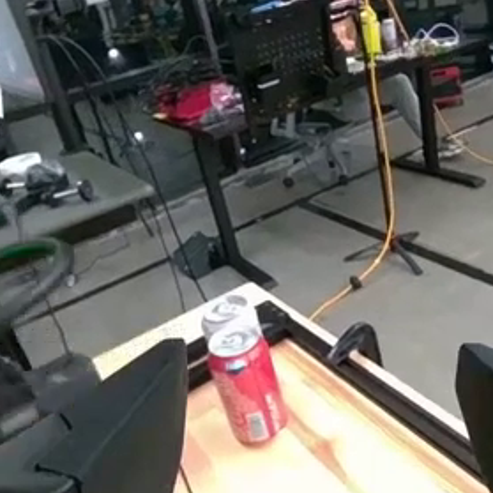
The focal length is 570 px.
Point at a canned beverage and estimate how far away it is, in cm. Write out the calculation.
Pixel: (242, 371)
Opposite edges: (228, 325), (266, 441)
Apparent size = sqrt((266 - 228)^2 + (441 - 325)^2) = 122 px
True size ≈ 13.3 cm
Depth = focal length * true size / apparent size = 570 * 13.3 / 122 = 62.1 cm
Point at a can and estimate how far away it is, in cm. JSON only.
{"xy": [387, 23], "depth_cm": 313.8}
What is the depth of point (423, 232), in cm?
292.3
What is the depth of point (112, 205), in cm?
105.7
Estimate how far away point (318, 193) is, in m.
3.683
